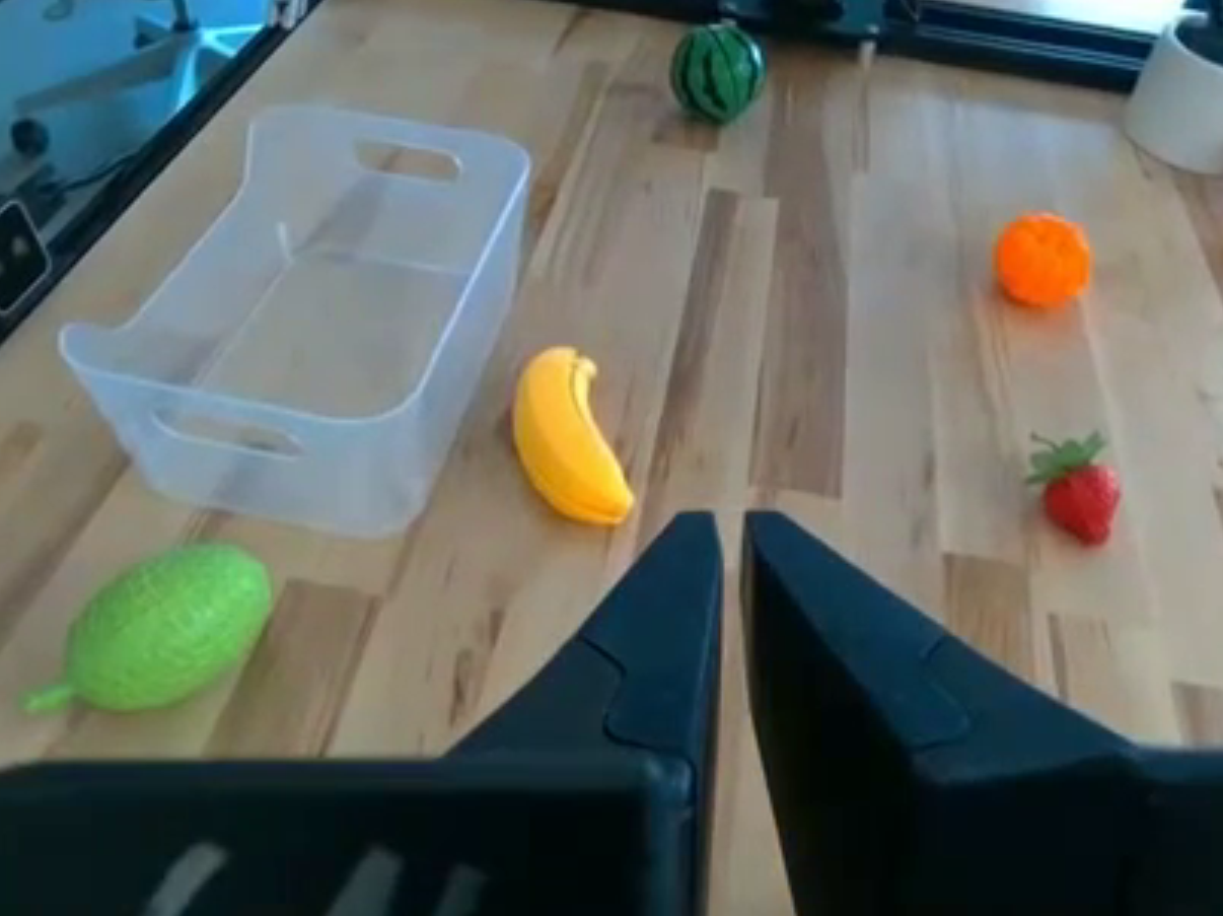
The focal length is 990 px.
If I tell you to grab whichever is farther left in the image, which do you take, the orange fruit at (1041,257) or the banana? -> the banana
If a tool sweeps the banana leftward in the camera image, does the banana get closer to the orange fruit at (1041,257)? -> no
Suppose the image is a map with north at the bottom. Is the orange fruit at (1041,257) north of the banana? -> no
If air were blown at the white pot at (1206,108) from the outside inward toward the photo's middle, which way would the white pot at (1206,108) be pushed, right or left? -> left
